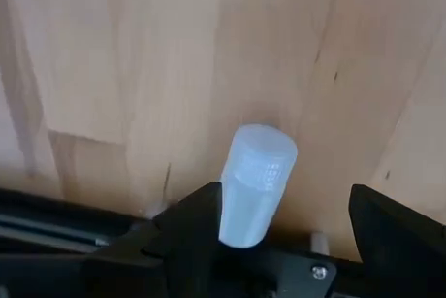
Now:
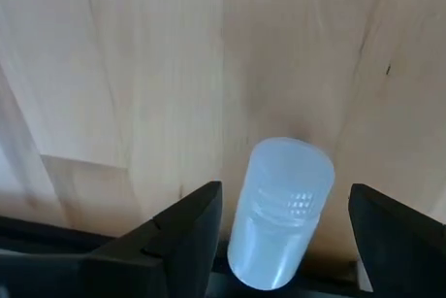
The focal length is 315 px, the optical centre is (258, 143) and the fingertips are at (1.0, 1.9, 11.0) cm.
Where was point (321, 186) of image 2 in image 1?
[284, 159]
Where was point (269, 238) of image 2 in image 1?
[246, 199]
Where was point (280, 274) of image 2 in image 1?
[254, 233]
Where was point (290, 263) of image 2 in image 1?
[263, 224]
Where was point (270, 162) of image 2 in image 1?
[250, 142]
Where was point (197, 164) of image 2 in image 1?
[185, 144]
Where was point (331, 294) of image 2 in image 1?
[290, 254]
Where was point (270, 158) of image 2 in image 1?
[250, 139]
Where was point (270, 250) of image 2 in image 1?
[247, 211]
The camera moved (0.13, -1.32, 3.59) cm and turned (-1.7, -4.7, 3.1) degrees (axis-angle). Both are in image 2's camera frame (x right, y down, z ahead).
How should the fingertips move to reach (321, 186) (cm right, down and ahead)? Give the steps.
In image 1: (284, 159)
Lens distortion: small
Without the rotation = (284, 159) rotated by (1.7, 4.7, -3.1) degrees = (311, 148)
Shift in y = 148 - 186 = -38 px
Pixels from centre = 148 - 143 = 5 px
Depth = (focal length * move down - pixels from centre * move ahead) / shift = (315 * (-1.32) - 5 * 3.59) / (-38) = (-415.8 - 17.95) / (-38) = -433.75 / (-38) = 11.4 cm
Right of the camera = (x - centre x) * depth / focal length = (321 - 258) * 11.4 / 315 = 2.3 cm
Down from the camera = (y - centre y) * depth / focal length = (186 - 143) * 11.4 / 315 = 1.6 cm
From the fingertips = (right, down, depth) - fingertips = (2.3, 1.6, 11.4) - (1.0, 1.9, 11.0) = (1.3, -0.3, 0.4) cm
Between the fingers? maybe
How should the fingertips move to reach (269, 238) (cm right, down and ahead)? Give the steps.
In image 1: (246, 199)
Lens distortion: small
Without the rotation = (246, 199) rotated by (1.7, 4.7, -3.1) degrees = (275, 189)
Shift in y = 189 - 238 = -49 px
Pixels from centre = 189 - 143 = 46 px
Depth = (focal length * move down - pixels from centre * move ahead) / shift = (315 * (-1.32) - 46 * 3.59) / (-49) = (-415.8 - 165.14) / (-49) = -580.94 / (-49) = 11.9 cm
Right of the camera = (x - centre x) * depth / focal length = (269 - 258) * 11.9 / 315 = 0.4 cm
Down from the camera = (y - centre y) * depth / focal length = (238 - 143) * 11.9 / 315 = 3.6 cm
From the fingertips = (right, down, depth) - fingertips = (0.4, 3.6, 11.9) - (1.0, 1.9, 11.0) = (-0.6, 1.7, 0.9) cm
Between the fingers? no
